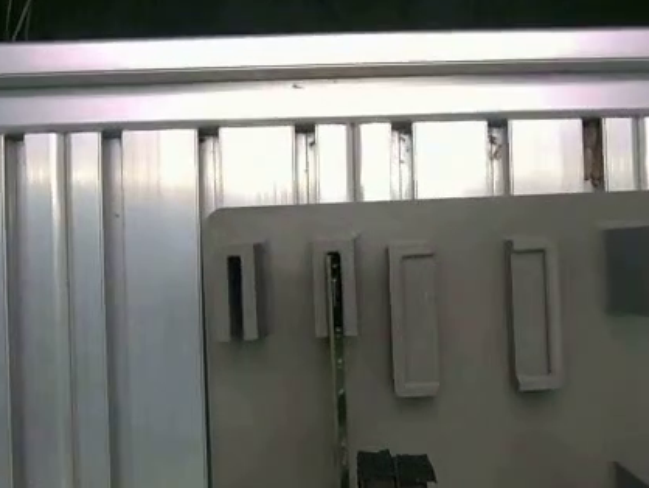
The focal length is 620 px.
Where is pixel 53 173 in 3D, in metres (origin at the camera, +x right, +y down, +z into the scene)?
(-0.111, -0.029, 0.256)

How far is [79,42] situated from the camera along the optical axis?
25.5 centimetres

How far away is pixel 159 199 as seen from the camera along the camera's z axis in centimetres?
25.4

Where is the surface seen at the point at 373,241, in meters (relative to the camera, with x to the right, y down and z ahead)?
(0.020, -0.001, 0.244)

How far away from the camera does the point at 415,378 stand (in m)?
0.235

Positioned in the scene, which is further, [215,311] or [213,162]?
[213,162]

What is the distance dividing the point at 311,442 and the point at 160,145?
135 millimetres

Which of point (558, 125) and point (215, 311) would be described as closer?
point (215, 311)

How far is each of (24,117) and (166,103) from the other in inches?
2.31

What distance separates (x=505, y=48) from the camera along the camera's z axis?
9.89 inches

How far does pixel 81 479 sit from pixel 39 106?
15.3cm

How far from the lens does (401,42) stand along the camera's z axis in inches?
9.94

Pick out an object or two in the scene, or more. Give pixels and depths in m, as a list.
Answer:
- grey tray (555,449): 0.242 m
- ribbed aluminium table (42,355): 0.255 m

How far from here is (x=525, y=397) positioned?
24.2cm

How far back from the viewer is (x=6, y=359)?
0.836ft

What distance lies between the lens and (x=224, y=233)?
24.7 cm
